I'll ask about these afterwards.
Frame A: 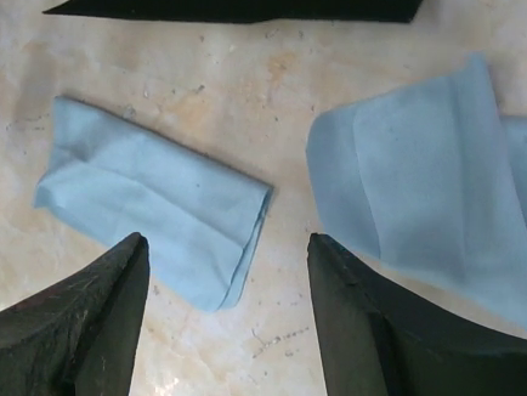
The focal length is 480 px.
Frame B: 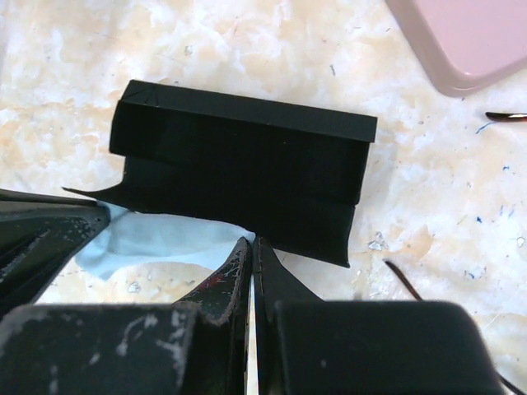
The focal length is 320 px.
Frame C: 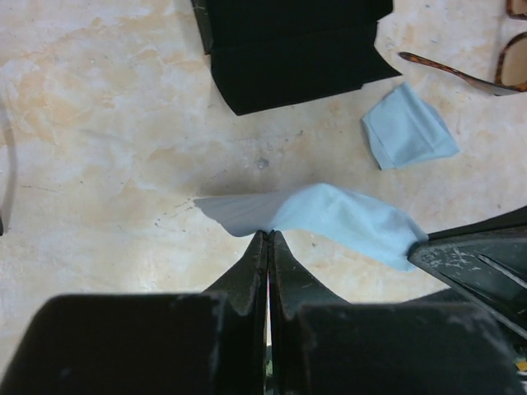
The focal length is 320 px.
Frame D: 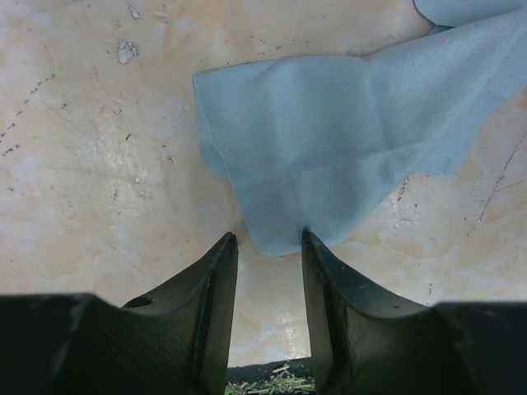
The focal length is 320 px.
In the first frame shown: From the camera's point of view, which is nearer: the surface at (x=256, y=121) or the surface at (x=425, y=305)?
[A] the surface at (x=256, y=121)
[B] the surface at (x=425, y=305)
B
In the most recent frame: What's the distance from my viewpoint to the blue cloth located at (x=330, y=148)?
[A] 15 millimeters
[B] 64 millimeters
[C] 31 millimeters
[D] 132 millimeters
D
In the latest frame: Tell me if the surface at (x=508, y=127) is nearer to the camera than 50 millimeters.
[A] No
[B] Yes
A
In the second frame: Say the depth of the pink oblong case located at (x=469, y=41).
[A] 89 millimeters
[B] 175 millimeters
B
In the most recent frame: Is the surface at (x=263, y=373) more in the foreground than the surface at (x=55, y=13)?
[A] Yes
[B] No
B
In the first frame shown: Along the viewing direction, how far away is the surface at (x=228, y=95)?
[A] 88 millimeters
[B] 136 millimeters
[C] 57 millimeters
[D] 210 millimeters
D
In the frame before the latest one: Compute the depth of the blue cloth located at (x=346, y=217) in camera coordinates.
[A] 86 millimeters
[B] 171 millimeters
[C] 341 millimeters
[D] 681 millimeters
B
